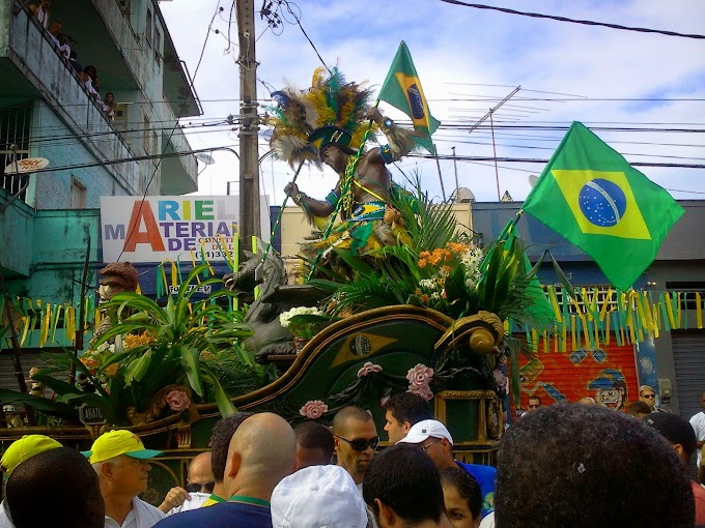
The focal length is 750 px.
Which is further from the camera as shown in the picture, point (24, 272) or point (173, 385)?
point (24, 272)

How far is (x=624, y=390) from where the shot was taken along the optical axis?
15.3 m

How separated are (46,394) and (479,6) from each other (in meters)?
6.91

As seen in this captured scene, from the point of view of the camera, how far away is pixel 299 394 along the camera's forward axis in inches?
238

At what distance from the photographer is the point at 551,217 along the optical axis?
267 inches

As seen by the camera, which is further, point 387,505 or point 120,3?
point 120,3

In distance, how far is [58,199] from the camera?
56.1 feet

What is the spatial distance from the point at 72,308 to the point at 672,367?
11623 mm

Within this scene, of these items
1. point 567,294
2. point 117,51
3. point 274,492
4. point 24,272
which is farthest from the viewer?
point 117,51

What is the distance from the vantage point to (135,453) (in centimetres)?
365

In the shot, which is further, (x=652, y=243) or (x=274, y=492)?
(x=652, y=243)

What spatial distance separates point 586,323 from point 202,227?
804 centimetres

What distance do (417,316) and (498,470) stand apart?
186 inches

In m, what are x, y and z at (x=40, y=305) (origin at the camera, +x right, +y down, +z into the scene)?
(-5.14, 0.69, 12.38)

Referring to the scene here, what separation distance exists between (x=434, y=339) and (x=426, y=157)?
4.28 metres

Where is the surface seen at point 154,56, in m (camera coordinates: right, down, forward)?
(-6.17, -6.49, 23.45)

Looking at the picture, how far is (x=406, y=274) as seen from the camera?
21.8 feet

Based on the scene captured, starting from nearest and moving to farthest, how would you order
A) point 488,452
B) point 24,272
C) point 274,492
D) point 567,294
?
1. point 274,492
2. point 488,452
3. point 567,294
4. point 24,272

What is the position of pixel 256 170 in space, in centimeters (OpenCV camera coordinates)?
(-138, -135, 1080)

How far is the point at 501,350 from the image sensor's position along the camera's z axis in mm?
6199

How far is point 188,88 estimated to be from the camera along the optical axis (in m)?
26.1

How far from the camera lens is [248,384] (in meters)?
6.44

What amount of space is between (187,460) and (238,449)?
3660 millimetres
